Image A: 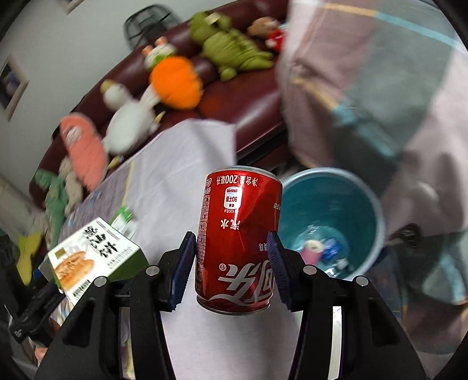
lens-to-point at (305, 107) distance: 14.1 inches
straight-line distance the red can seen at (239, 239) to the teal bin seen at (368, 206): 11.8 inches
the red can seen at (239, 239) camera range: 4.0 inches
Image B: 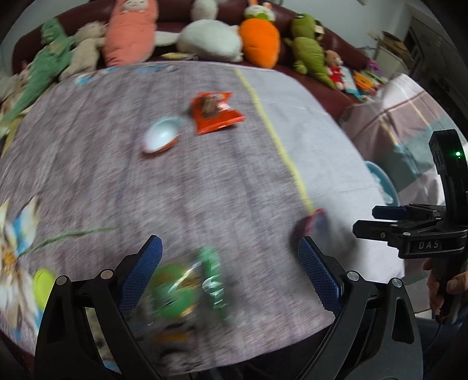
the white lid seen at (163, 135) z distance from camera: 9.2 inches
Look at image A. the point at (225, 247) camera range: 4.0 inches
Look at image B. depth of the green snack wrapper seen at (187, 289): 4.6 inches
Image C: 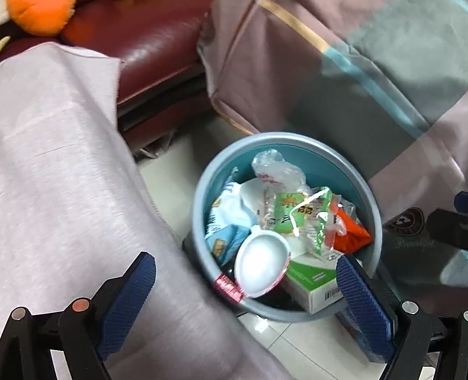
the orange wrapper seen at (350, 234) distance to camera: 11.1 inches
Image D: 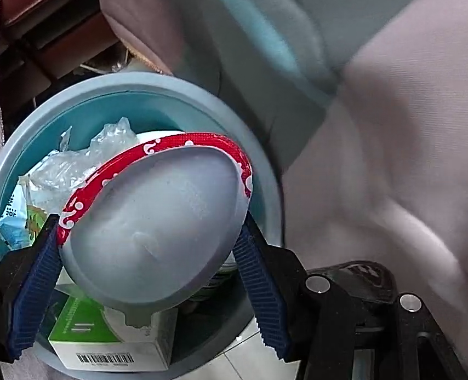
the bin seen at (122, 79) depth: 9.4 inches
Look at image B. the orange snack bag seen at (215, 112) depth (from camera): 10.6 inches
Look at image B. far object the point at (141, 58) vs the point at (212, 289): The point at (141, 58)
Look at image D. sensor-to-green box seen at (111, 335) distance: 7.2 inches
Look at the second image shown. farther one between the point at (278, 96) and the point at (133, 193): The point at (278, 96)
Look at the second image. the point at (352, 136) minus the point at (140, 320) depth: 19.4 inches
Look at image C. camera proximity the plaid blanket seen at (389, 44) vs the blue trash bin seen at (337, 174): The plaid blanket
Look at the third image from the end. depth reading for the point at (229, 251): 7.2 inches
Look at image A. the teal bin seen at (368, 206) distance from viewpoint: 10.7 inches
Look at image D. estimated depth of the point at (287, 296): 3.3 inches
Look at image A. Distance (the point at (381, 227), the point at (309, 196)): 7.3 inches
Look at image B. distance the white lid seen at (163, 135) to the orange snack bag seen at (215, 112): 3.6 inches
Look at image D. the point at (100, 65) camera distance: 27.3 inches
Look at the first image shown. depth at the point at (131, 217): 14.9 inches
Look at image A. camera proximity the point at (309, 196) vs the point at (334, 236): The point at (309, 196)
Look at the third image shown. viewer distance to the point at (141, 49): 17.0 inches
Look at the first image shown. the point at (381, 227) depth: 8.9 inches
